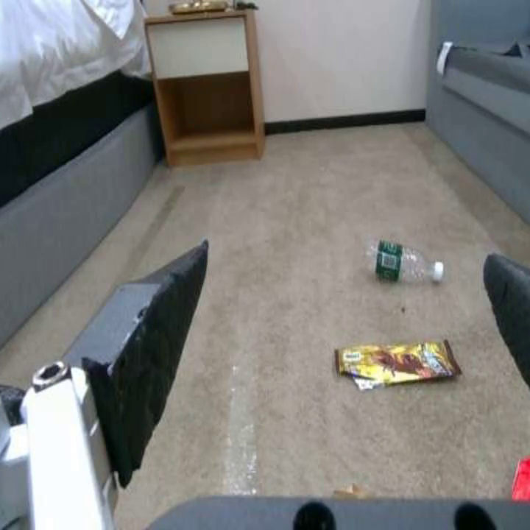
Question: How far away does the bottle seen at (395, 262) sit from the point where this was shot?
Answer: 80.2 centimetres

